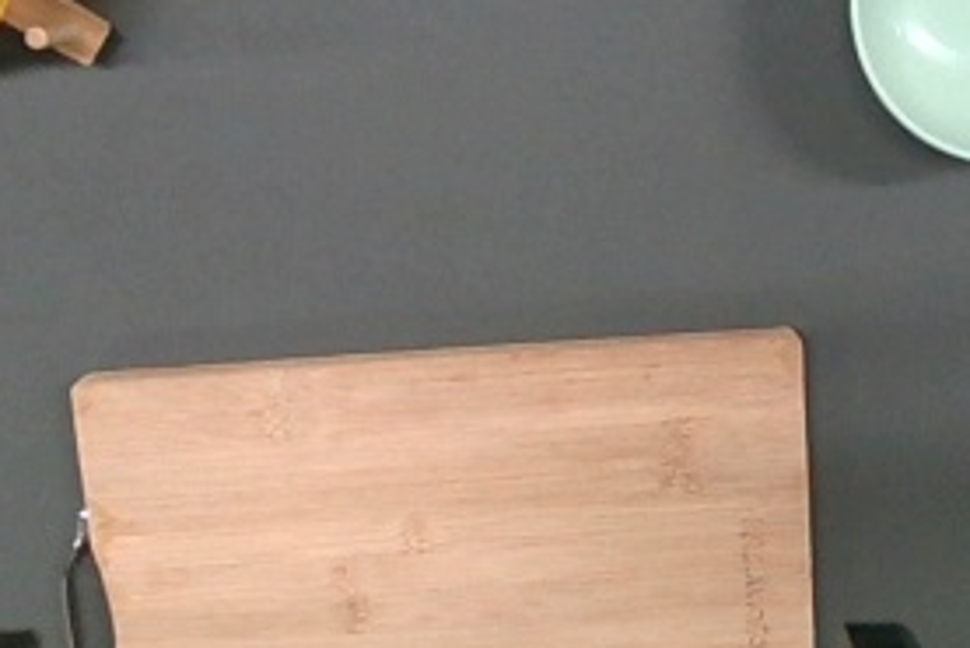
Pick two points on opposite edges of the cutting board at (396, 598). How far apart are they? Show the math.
True size ≈ 32.6 cm
Edge pixels: (112, 617), (811, 572)
Size in pixels = √((811 - 112)² + (617 - 572)²) = 700 px
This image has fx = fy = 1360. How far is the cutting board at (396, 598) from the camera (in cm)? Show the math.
Depth = focal length × true size / size in pixels = 1360 × 32.6 / 700 = 63.3 cm
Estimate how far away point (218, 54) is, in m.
0.60
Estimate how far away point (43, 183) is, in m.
0.61
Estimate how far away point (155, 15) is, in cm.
60.1
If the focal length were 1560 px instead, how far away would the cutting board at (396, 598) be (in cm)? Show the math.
Depth = focal length × true size / size in pixels = 1560 × 32.6 / 700 = 72.7 cm
